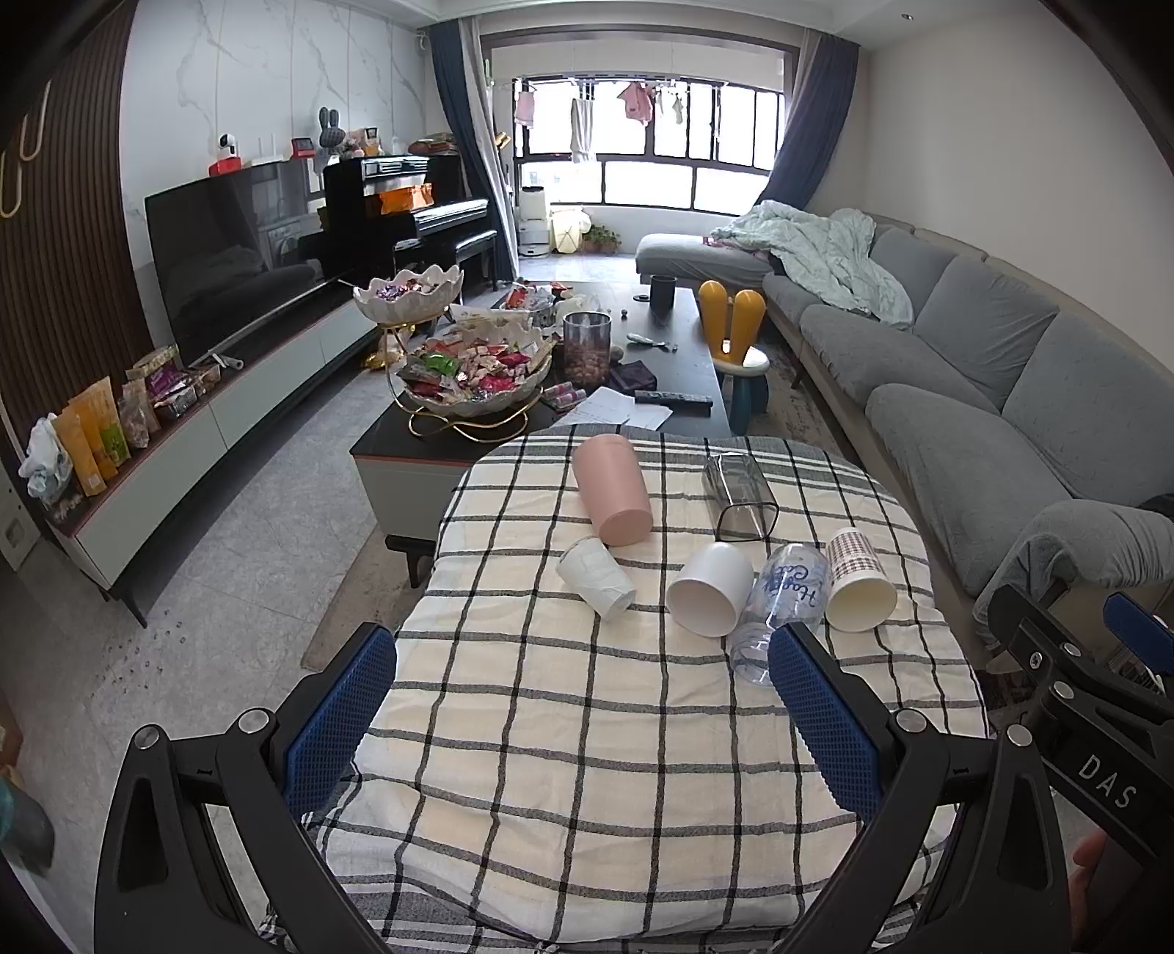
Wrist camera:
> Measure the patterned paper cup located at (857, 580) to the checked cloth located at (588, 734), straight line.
Close to 26.6 centimetres.
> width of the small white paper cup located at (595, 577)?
4.5 centimetres wide.
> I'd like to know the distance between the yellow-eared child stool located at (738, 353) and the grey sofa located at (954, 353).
I get 93.2 centimetres.
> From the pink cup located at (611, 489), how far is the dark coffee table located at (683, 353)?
Straight line: 76.8 centimetres.
